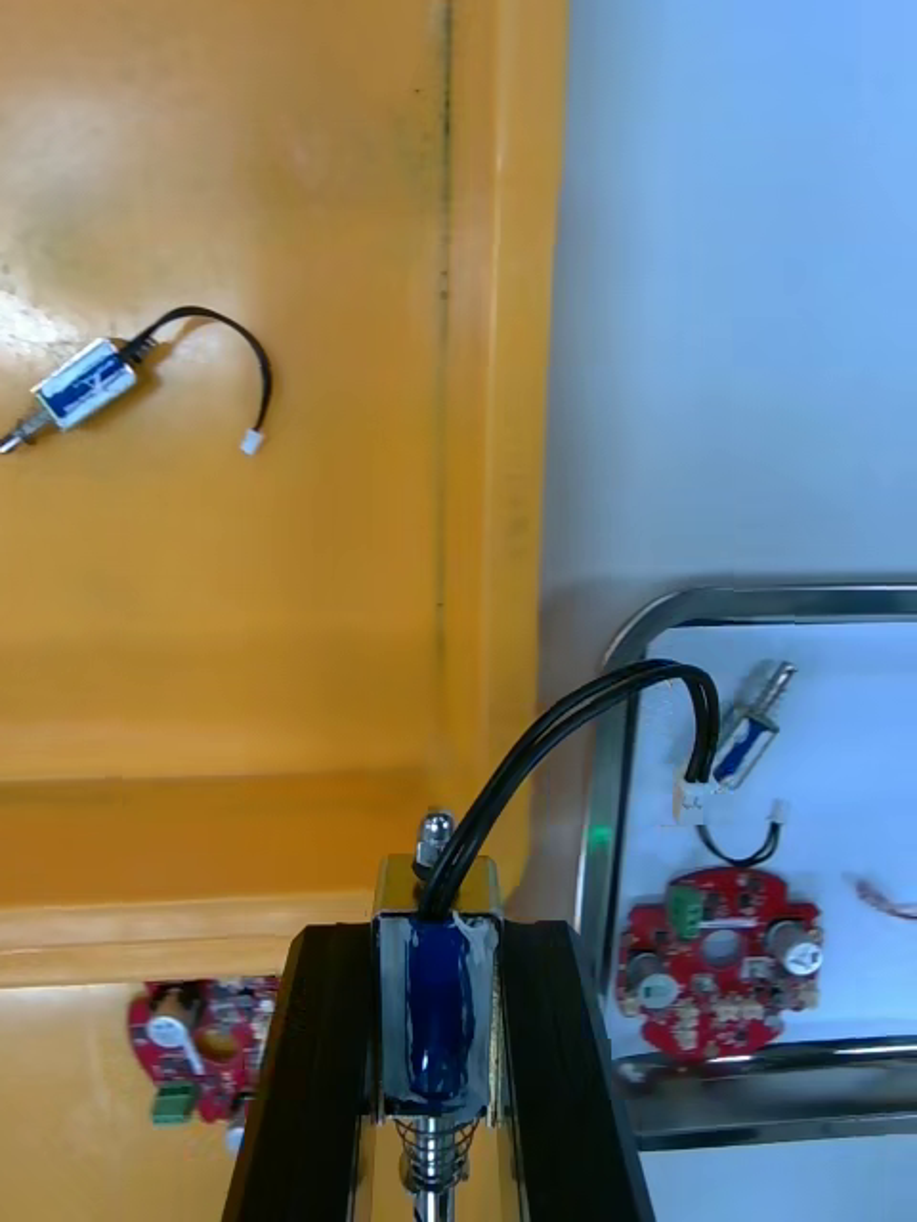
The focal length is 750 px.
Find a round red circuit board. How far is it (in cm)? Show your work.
Position in the image: (725, 961)
Edge pixels: (619, 964), (820, 964)
Span in the image = 820 − 619 = 201 px
Real span ≈ 8.3 cm
Depth = focal length × real span ÷ span in the image = 750 × 8.3 ÷ 201 = 31.0 cm
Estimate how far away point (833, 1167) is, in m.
0.38
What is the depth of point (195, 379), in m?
0.24
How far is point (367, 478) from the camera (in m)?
0.26
